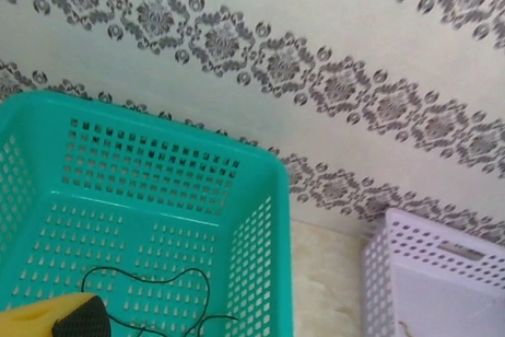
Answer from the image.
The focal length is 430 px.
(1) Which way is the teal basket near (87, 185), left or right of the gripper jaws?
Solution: Left.
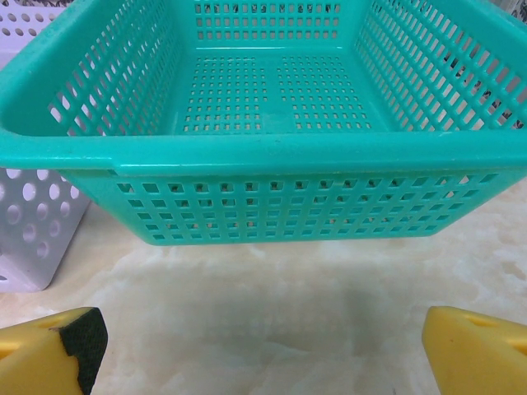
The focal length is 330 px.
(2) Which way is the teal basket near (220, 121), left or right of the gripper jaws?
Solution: Left.
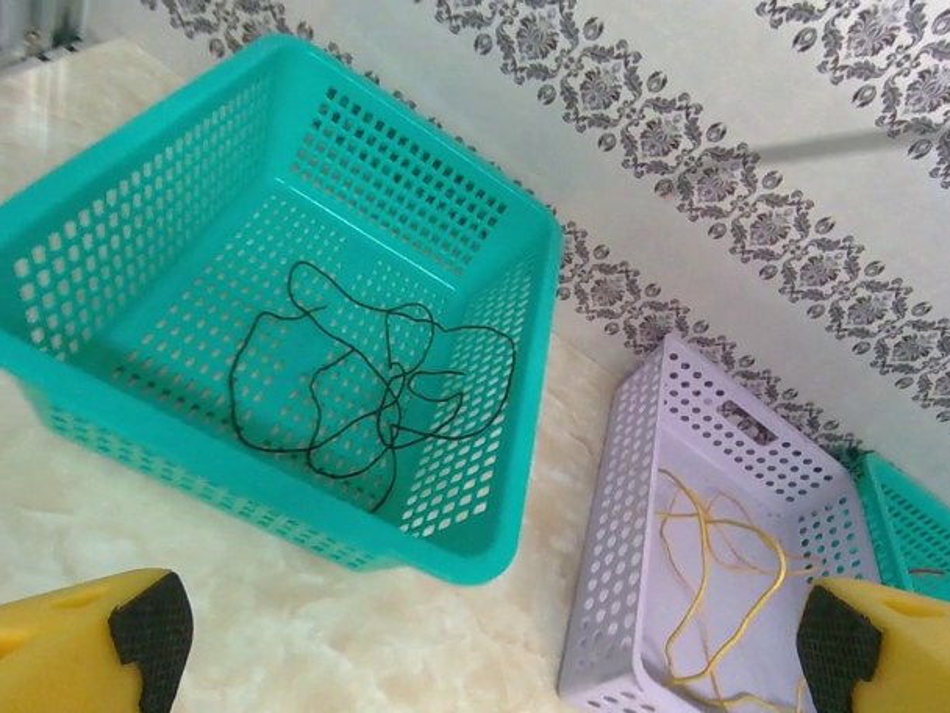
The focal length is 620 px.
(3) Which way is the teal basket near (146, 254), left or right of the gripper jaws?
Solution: Left.
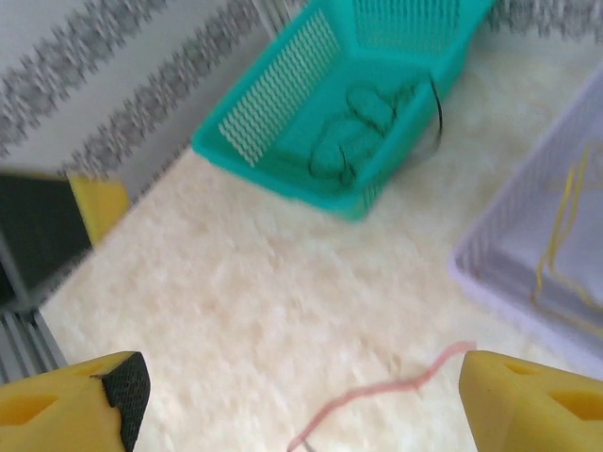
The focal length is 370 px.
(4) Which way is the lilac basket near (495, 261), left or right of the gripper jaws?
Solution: Right.
